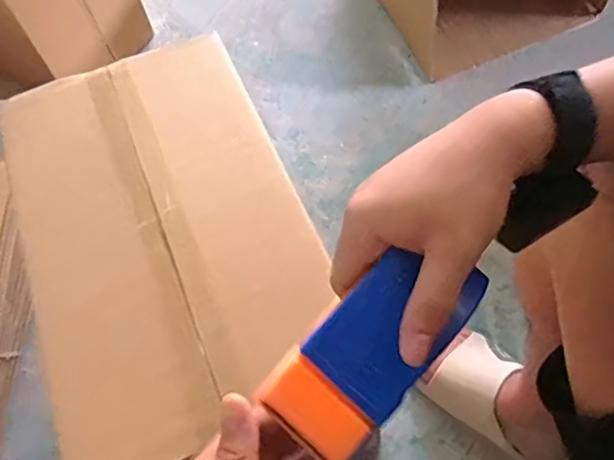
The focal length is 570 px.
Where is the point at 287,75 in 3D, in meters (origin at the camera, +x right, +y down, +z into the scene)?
(-0.035, -0.296, 1.057)

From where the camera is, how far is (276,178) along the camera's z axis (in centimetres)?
48.8

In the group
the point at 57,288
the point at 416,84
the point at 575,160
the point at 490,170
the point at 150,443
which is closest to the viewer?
the point at 490,170

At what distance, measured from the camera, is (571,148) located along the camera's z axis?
0.320m

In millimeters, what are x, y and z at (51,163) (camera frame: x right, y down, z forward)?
(-223, -61, 512)

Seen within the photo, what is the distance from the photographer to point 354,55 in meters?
1.081

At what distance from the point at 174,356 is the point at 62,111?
261mm

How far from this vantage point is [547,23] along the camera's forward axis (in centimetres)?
109.8

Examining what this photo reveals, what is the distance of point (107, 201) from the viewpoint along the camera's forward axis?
19.36 inches

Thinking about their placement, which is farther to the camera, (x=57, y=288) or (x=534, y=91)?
(x=57, y=288)

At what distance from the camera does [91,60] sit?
1.025 metres

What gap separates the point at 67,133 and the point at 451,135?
1.219ft

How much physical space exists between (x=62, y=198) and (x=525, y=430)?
1.902ft

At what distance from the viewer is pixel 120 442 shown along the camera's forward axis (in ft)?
1.364

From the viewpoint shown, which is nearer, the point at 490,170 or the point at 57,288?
the point at 490,170

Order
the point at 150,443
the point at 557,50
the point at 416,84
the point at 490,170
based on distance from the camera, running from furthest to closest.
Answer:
the point at 416,84 > the point at 557,50 > the point at 150,443 > the point at 490,170

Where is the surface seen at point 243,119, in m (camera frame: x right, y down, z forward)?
(-0.058, -0.105, 0.527)

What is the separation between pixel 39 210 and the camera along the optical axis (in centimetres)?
49.5

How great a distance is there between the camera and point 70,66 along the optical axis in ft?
3.266

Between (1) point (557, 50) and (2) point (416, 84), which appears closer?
(1) point (557, 50)

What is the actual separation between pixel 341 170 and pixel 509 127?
0.693 meters

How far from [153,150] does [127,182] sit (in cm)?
3.9

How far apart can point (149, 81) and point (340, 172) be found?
0.486 m
